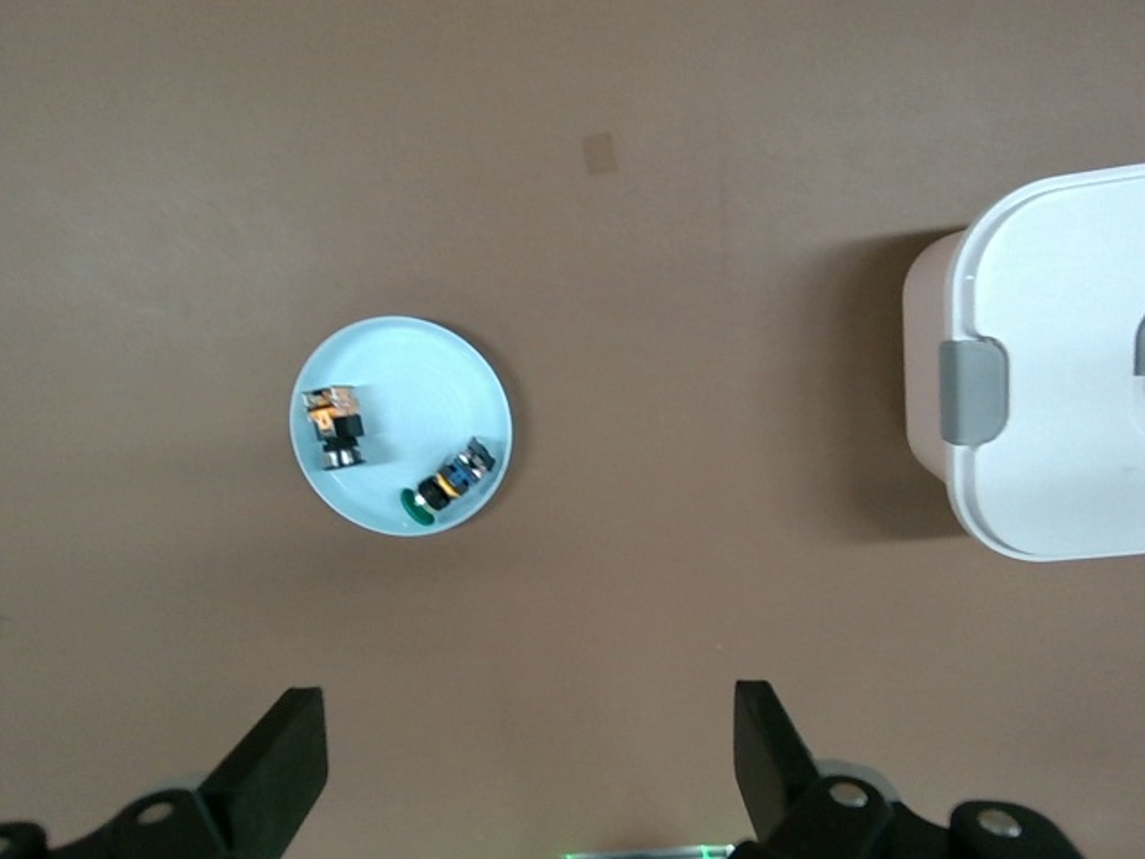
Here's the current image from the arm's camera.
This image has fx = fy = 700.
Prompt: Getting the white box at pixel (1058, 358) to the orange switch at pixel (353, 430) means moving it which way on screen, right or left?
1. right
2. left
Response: 2. left

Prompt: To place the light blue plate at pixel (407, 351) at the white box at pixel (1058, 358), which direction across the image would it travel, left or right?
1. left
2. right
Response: 2. right

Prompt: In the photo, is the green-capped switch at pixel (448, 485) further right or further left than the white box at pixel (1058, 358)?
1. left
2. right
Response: 1. left

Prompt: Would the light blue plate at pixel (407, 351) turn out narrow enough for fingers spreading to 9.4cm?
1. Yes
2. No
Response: 2. No

